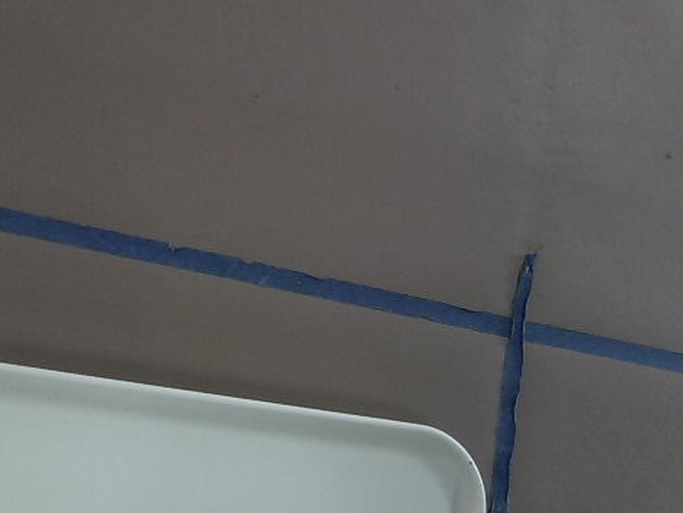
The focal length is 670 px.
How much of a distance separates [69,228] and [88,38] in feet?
0.281

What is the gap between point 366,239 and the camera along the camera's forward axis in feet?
1.026

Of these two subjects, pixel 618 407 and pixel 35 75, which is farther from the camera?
pixel 618 407

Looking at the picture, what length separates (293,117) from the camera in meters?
0.315

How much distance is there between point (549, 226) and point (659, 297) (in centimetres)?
7.1

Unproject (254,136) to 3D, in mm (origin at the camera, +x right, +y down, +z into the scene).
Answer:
(-40, -55, 308)

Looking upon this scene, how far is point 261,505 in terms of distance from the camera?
10.78 inches

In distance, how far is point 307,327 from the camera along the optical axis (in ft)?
0.974

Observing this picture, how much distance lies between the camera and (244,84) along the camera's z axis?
0.311m

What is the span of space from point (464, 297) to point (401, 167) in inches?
2.72

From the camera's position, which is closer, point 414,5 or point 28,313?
point 28,313

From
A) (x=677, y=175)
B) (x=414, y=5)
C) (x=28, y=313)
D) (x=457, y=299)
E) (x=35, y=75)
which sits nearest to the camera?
(x=28, y=313)

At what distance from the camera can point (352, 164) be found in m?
0.318

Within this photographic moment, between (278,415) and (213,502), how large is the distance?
0.044m

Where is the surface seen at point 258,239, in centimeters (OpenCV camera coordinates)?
(-3.7, -0.7, 29.9)

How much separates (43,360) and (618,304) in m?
0.272

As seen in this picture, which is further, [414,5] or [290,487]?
[414,5]

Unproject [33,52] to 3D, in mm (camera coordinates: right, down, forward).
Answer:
(-131, -87, 288)

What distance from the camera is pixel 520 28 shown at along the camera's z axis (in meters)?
0.359

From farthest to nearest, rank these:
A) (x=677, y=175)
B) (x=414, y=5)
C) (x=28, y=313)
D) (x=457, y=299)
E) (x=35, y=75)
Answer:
1. (x=677, y=175)
2. (x=414, y=5)
3. (x=457, y=299)
4. (x=35, y=75)
5. (x=28, y=313)

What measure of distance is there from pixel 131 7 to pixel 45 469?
0.201 metres

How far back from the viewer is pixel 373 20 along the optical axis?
336 mm

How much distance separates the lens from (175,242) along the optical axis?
11.36 inches
